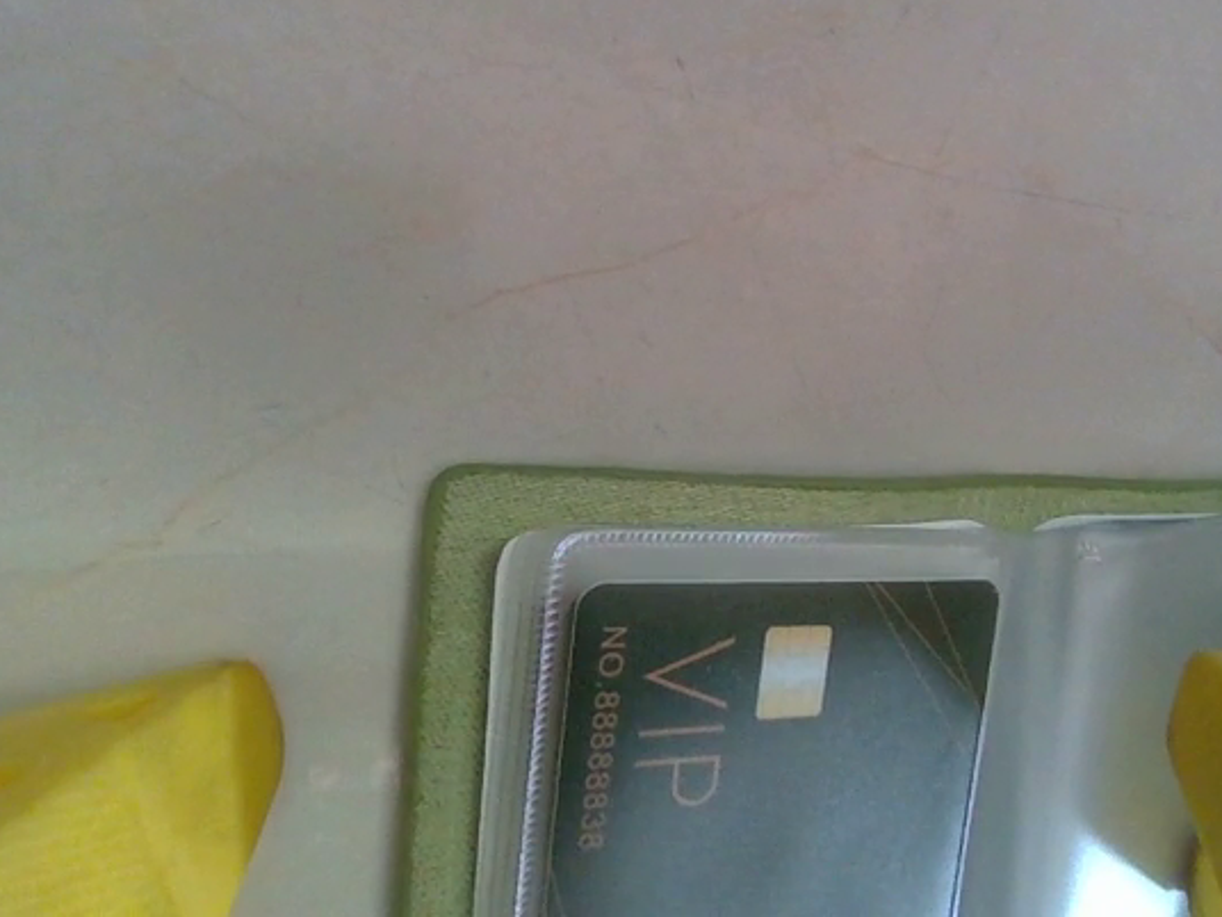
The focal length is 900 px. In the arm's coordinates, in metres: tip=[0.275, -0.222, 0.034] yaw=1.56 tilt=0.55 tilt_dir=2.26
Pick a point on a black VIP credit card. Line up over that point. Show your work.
Black VIP credit card: pixel (774, 735)
Going straight down, the gripper lands at: (681, 662)
Error right in the image ≈ 0.011 m
Error up in the image ≈ -0.011 m
Image right, in the arm's axes = (cos(yaw), sin(yaw)) = (cos(1.56), sin(1.56)) = (0.011, 1.000)
Image up, in the arm's axes = (-sin(yaw), cos(yaw)) = (-1.000, 0.011)
Move = error right × image right + error up × image up = 0.011 × (0.011, 1.000) + (-0.011) × (-1.000, 0.011) = (0.011, 0.011) m
New position = tip + move = (0.275, -0.222) + (0.011, 0.011) = (0.286, -0.211) m
Distance to move = √(0.011² + 0.011²) = 0.016 m
Lined up before moving (within 0.02 m)? 0.016 < 0.02, so yes
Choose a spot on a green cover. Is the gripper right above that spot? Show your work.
Green cover: pixel (479, 507)
Going straight down, the gripper lands at: (681, 662)
Error right in the image ≈ -0.021 m
Error up in the image ≈ 0.020 m
Image right, in the arm's axes = (cos(yaw), sin(yaw)) = (cos(1.56), sin(1.56)) = (0.011, 1.000)
Image up, in the arm's axes = (-sin(yaw), cos(yaw)) = (-1.000, 0.011)
Move = error right × image right + error up × image up = -0.021 × (0.011, 1.000) + 0.020 × (-1.000, 0.011) = (-0.020, -0.021) m
New position = tip + move = (0.275, -0.222) + (-0.020, -0.021) = (0.255, -0.243) m
Distance to move = √((-0.020)² + (-0.021)²) = 0.029 m
Lined up (within 0.02 m)? 0.029 ≥ 0.02, so no
